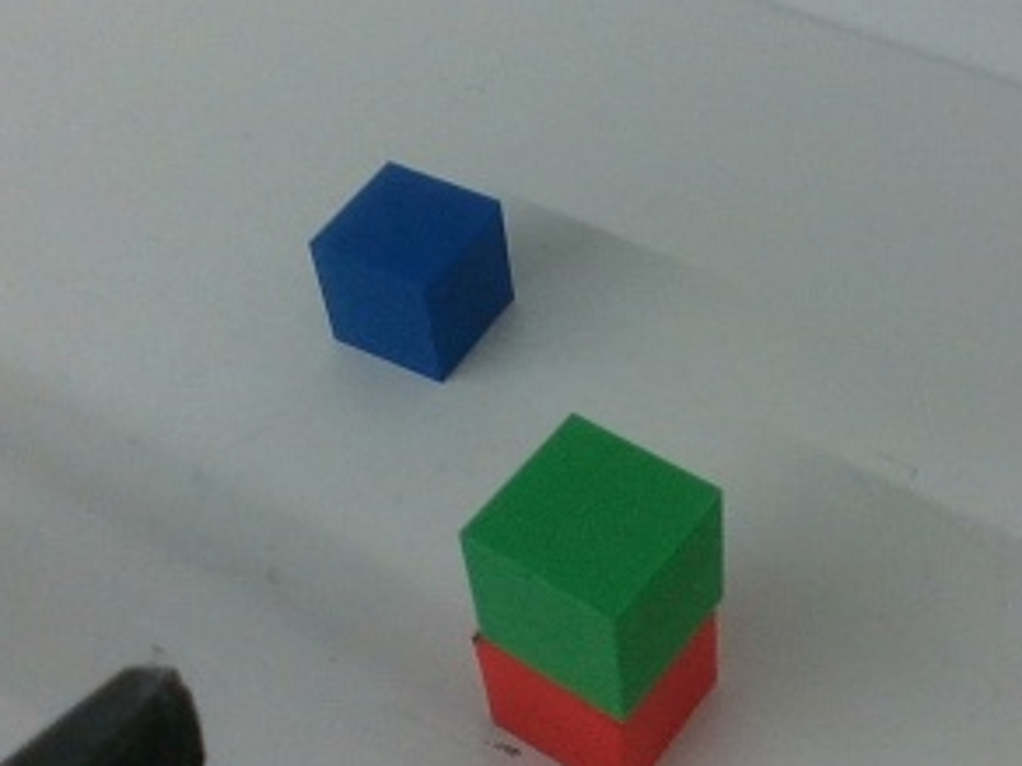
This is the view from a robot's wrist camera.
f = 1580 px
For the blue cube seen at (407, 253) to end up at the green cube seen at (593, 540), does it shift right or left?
Right.
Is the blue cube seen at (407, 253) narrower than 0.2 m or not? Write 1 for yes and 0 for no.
1
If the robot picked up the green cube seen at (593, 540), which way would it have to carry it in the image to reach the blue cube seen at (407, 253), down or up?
Up.
